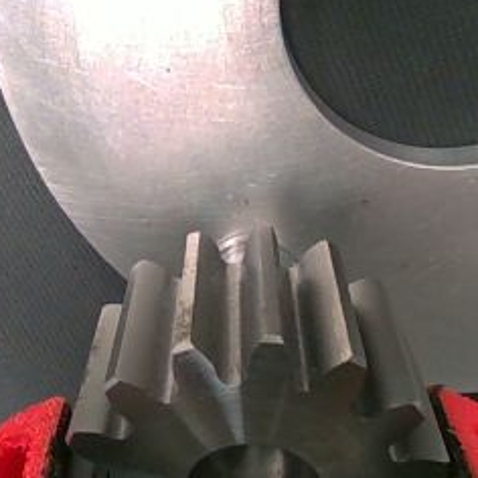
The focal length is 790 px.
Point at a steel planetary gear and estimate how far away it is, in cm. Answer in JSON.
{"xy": [254, 432], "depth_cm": 8.1}
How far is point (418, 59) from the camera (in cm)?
11.4
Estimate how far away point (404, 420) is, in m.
0.08
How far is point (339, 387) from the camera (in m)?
0.08
